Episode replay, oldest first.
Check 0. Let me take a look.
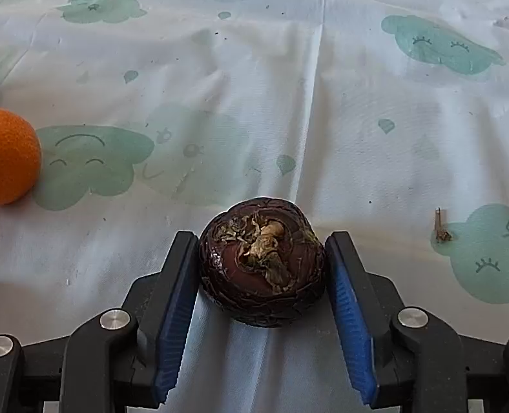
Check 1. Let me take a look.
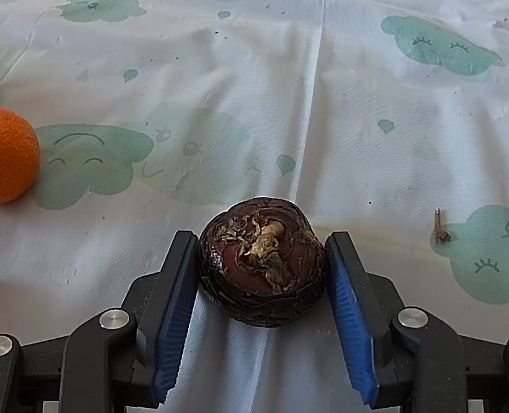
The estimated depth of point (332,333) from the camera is 0.12 m.
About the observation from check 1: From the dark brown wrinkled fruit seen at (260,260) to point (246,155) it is 0.06 m.
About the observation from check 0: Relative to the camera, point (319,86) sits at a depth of 0.17 m.
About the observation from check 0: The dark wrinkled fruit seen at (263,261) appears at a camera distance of 0.11 m.
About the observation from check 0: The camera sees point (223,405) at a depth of 0.11 m.
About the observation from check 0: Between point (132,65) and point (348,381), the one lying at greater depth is point (132,65).
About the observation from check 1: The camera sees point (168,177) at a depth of 0.15 m.
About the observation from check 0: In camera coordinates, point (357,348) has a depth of 0.08 m.
